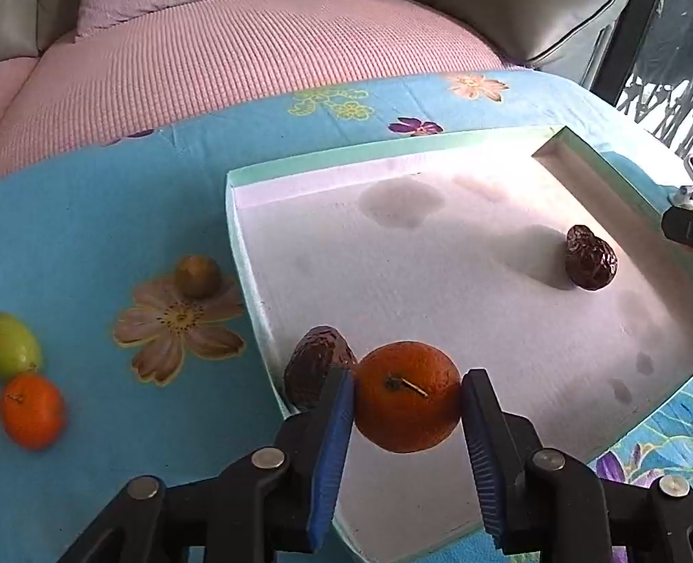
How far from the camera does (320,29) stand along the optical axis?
0.481m

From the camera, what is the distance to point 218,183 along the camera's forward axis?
294 mm

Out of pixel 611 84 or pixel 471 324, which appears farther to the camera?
pixel 611 84

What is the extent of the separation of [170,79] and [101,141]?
10.8 cm

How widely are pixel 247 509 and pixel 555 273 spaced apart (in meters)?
0.247

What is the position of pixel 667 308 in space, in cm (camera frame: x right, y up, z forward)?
(22.7, -2.1, 23.8)

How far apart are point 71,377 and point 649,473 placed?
1.057 feet

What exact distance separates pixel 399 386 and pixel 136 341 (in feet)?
0.544

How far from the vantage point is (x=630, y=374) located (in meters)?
0.207

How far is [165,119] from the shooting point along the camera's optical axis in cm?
37.2

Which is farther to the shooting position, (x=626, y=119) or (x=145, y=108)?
(x=626, y=119)

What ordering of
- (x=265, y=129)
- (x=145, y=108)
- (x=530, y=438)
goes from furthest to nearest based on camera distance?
(x=145, y=108), (x=265, y=129), (x=530, y=438)

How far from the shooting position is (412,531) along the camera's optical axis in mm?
160

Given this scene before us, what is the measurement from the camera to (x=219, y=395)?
0.199 metres

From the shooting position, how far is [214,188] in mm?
291

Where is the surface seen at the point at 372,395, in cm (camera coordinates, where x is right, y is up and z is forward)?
(0.7, -3.2, 11.7)

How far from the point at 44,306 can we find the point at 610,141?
1.731ft

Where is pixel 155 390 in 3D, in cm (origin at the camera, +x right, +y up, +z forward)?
(-10.0, -5.6, 19.7)

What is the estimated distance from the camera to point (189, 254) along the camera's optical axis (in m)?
0.255

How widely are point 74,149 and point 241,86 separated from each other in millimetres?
190

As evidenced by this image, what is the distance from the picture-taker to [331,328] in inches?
7.61

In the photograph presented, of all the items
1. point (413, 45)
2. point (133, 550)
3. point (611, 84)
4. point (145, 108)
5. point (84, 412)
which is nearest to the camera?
point (133, 550)

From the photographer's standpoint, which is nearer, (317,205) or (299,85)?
(317,205)
